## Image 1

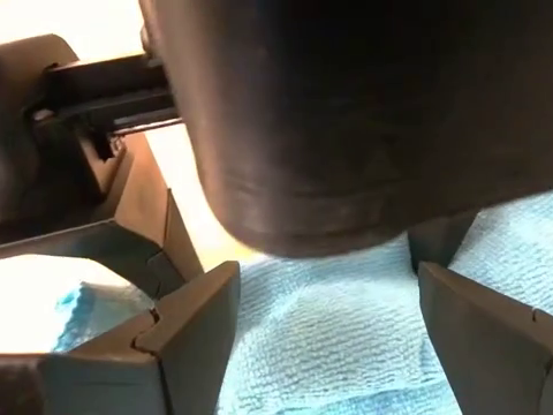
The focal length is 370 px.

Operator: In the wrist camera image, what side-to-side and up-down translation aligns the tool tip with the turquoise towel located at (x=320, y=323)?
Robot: 0.1 in left, 0.3 in down.
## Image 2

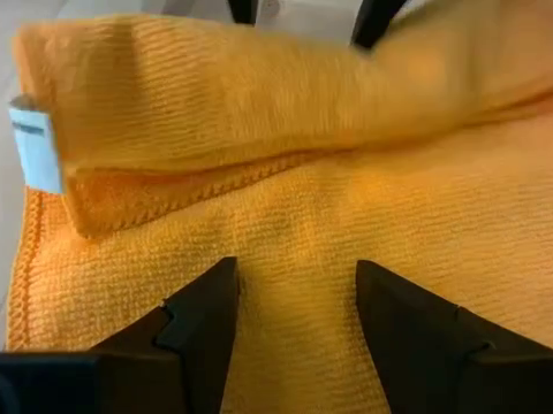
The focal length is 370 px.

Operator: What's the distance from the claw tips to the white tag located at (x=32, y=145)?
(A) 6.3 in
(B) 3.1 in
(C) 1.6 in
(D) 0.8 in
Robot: B
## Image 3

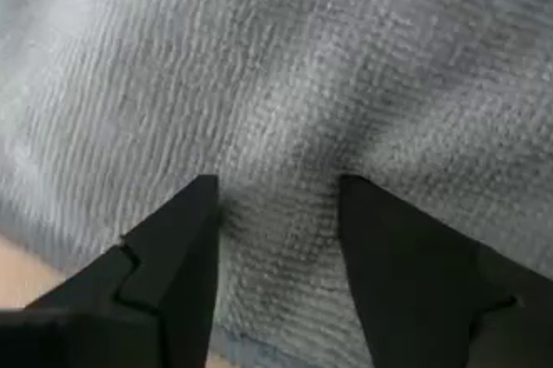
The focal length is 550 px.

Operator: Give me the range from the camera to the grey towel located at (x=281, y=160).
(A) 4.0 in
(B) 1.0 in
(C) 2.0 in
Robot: A
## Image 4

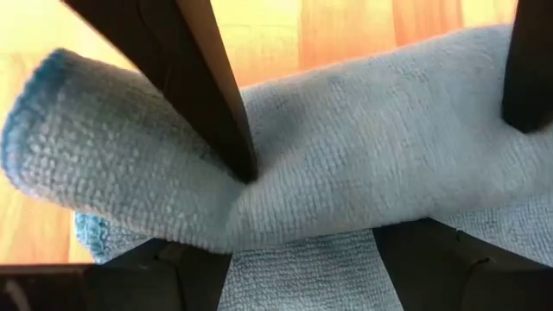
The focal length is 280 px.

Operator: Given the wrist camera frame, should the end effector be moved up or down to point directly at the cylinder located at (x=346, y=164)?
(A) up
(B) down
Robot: A
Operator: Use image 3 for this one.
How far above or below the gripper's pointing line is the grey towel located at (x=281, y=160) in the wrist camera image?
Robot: 0.4 in up.
